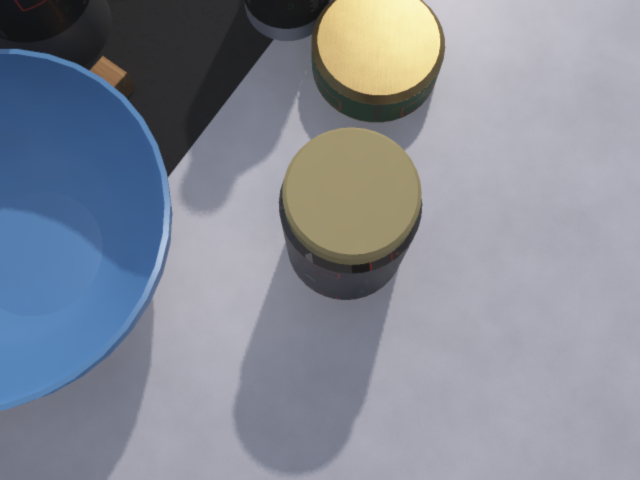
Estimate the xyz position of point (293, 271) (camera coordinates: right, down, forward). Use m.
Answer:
(-0.017, 0.020, 0.413)

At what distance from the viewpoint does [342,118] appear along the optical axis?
1.442 ft

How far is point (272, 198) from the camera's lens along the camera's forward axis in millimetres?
426

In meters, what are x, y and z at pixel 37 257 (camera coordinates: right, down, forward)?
(-0.176, 0.011, 0.411)

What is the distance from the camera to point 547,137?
1.429 ft

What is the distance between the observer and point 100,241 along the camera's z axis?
1.358 ft

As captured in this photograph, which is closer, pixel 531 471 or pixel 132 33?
pixel 531 471

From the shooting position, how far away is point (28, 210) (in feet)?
1.38

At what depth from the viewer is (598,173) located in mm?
429

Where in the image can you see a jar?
(349, 211)

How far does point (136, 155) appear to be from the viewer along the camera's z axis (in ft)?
1.28

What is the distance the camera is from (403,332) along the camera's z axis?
40.4cm

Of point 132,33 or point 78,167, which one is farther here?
point 132,33

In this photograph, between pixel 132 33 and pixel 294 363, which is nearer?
pixel 294 363

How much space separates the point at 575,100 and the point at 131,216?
0.30m

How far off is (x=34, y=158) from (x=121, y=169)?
2.43 inches

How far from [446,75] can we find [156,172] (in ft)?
0.68

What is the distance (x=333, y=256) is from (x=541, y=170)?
0.624ft
